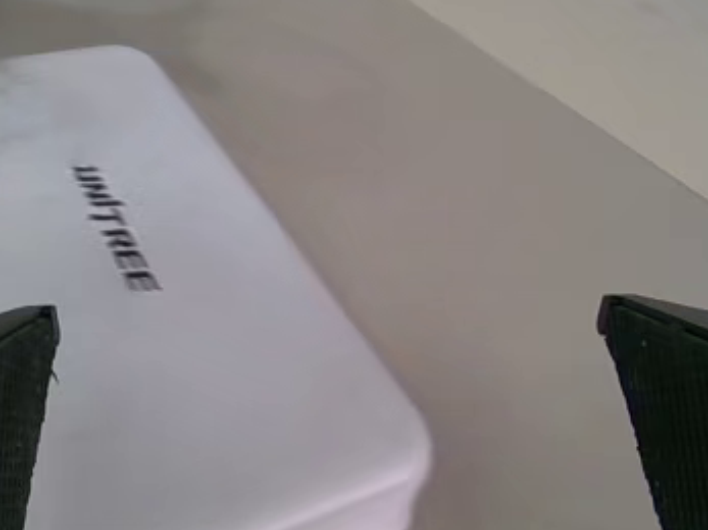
point (x=160, y=280) distance to camera (centimeters): 20.5
point (x=23, y=316) distance from point (x=160, y=280) (centimeters): 11.7
distance camera to point (x=133, y=259) (centimeters): 20.9
